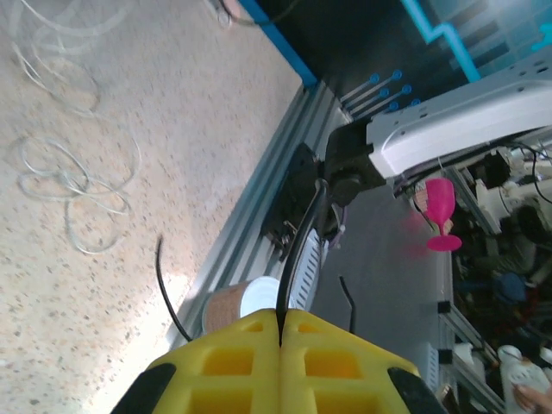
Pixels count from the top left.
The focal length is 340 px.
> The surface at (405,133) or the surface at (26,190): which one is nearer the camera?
surface at (26,190)
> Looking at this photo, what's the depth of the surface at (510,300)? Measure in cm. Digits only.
271.6
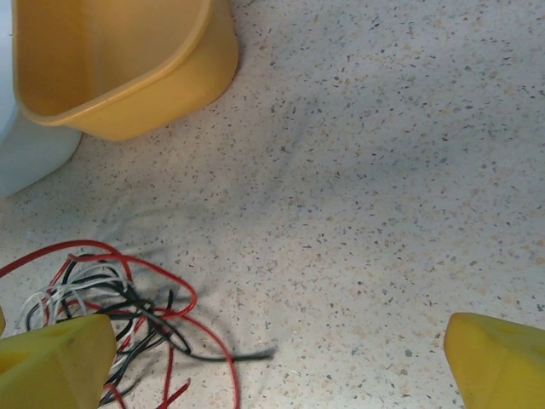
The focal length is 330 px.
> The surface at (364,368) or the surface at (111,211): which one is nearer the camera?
surface at (364,368)
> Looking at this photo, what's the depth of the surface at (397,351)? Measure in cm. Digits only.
18.1
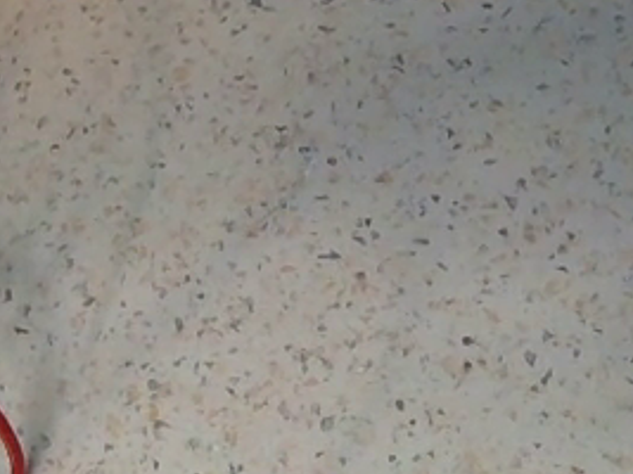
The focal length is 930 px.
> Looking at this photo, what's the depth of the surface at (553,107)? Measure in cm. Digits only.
20.7
